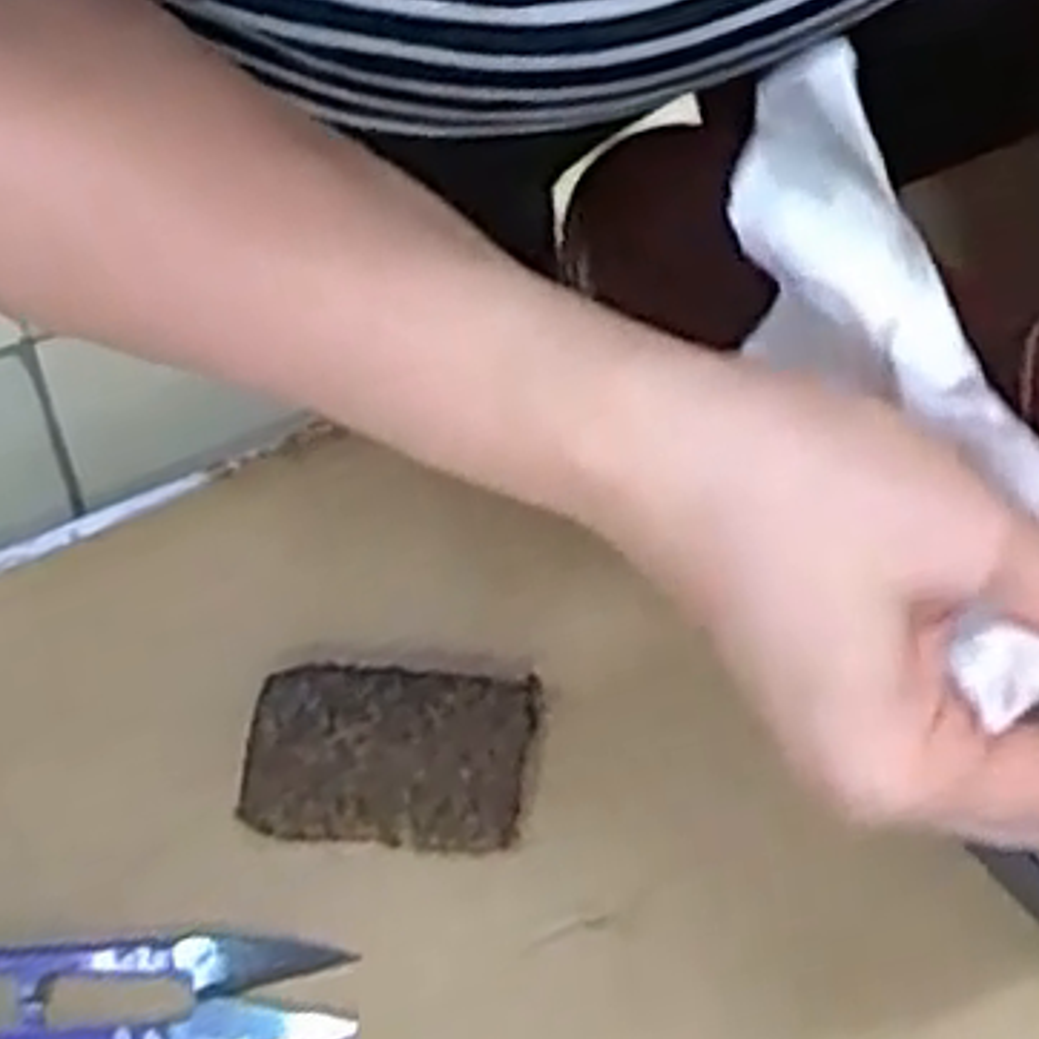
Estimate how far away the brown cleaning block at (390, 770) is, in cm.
44.4
